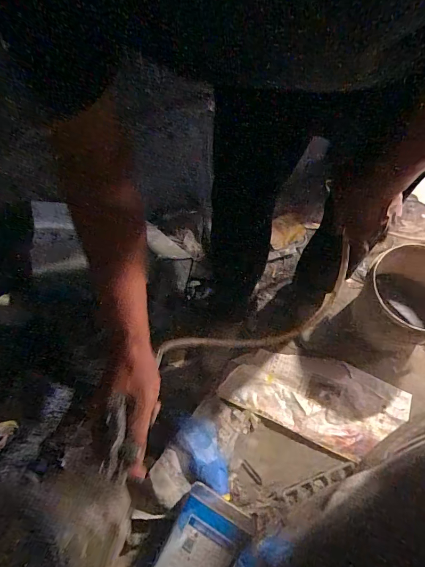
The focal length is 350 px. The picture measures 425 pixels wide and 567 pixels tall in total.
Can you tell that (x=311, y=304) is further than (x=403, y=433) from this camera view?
Yes

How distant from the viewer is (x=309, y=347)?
1.138 m

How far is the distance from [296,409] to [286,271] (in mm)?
462

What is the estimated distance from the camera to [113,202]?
1.400ft

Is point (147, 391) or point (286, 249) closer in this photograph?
point (147, 391)

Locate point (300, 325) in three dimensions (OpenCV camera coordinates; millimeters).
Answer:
(291, 139, 1169)

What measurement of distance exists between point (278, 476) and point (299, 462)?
0.070 m

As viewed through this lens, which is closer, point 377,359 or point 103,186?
point 103,186

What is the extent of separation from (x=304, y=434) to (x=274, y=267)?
1.779ft

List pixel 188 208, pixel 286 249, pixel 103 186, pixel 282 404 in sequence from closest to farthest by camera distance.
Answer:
pixel 103 186 < pixel 282 404 < pixel 188 208 < pixel 286 249

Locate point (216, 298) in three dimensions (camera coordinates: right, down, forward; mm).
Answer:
(13, 49, 1168)

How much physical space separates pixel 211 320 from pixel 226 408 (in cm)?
27.6

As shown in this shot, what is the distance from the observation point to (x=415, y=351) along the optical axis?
107.7cm

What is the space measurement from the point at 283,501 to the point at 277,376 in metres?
0.329

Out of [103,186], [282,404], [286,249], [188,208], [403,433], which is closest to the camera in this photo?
[103,186]

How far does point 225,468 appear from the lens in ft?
3.129

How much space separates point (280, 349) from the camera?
1139 mm

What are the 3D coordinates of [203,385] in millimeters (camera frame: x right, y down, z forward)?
(-27, 310, 1071)

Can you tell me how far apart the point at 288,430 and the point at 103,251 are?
0.838 meters

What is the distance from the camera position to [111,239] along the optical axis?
423mm

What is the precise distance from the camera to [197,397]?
1.048 meters

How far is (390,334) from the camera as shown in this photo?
109.9 cm

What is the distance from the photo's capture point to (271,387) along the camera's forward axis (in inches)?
41.97
